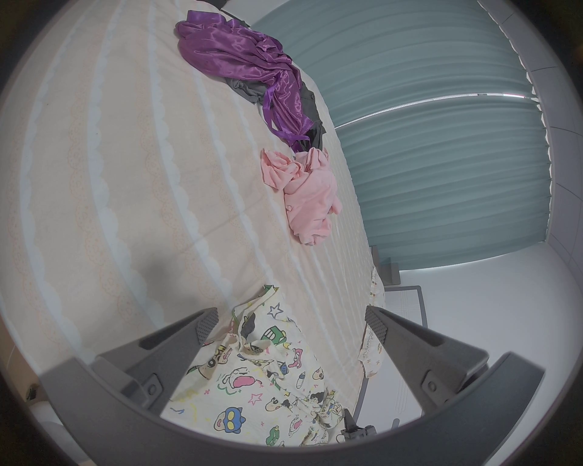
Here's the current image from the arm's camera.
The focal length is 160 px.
the surface at (306, 292) depth = 0.314 m.
depth at the surface at (369, 285) = 1.015 m.
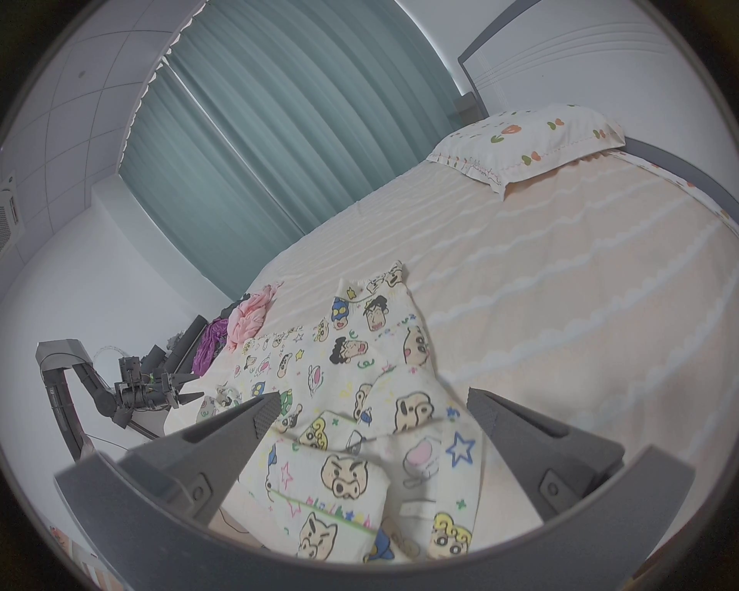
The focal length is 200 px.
the surface at (457, 288) depth = 0.250 m.
depth at the surface at (264, 377) = 0.374 m.
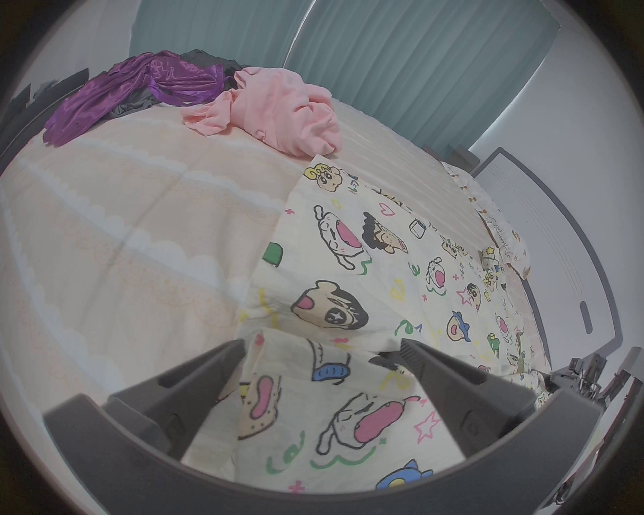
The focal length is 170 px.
the surface at (262, 111) depth = 0.165 m.
depth at the surface at (259, 285) = 0.097 m.
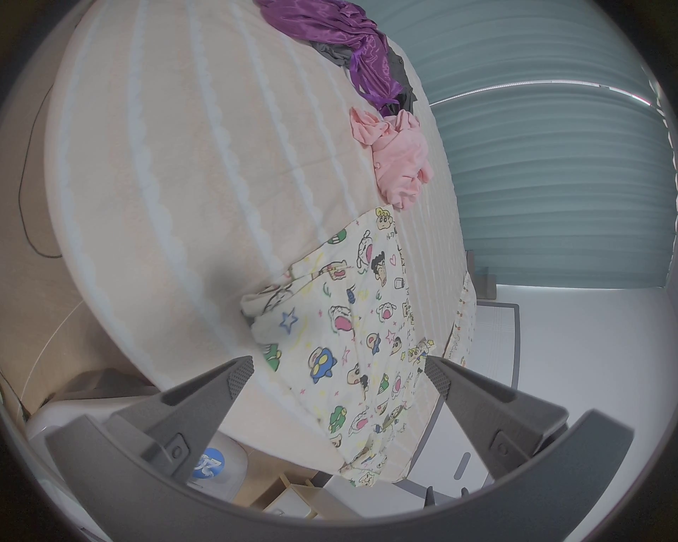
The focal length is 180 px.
the surface at (347, 128) depth = 0.265 m.
depth at the surface at (220, 210) = 0.142 m.
